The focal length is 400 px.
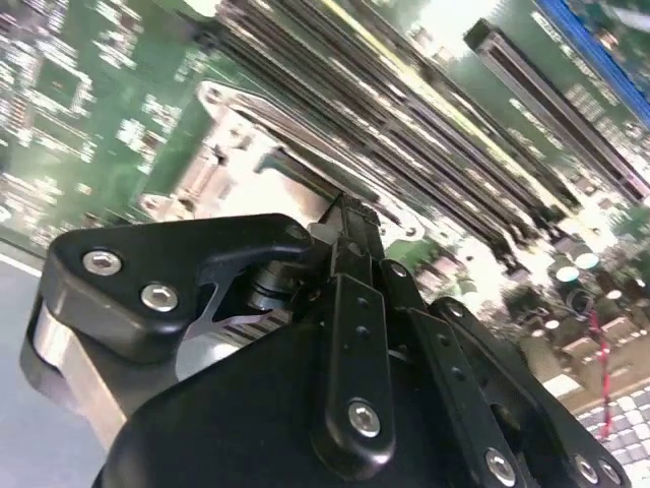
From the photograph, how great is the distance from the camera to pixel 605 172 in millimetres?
143

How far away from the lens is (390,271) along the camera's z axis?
12.8cm

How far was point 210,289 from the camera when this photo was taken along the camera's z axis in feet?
0.319

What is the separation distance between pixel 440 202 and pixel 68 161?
5.91 inches

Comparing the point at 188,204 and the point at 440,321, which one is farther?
the point at 188,204

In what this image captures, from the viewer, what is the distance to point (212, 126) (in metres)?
0.145

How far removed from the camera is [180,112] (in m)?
0.145

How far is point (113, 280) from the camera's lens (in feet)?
0.231

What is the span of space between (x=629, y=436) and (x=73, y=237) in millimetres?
328

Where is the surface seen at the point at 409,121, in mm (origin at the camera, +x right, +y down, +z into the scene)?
(31, -42, 142)

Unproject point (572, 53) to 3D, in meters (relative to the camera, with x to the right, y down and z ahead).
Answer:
(0.080, -0.060, 0.128)

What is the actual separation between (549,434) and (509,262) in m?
0.091

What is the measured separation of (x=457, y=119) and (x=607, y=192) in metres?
0.071

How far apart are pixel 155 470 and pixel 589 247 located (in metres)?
0.188

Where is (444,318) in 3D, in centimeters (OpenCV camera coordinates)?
(3.5, 2.2, 11.6)

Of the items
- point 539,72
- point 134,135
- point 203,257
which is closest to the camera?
point 203,257

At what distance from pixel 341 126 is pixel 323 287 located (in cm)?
6.5

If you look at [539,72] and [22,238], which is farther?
[22,238]

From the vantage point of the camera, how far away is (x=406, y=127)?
0.472ft

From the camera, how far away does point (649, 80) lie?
0.351ft

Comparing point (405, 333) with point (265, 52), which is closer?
point (405, 333)

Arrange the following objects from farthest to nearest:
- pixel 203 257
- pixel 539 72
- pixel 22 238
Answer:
pixel 22 238 > pixel 539 72 > pixel 203 257

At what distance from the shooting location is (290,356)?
7.9 cm
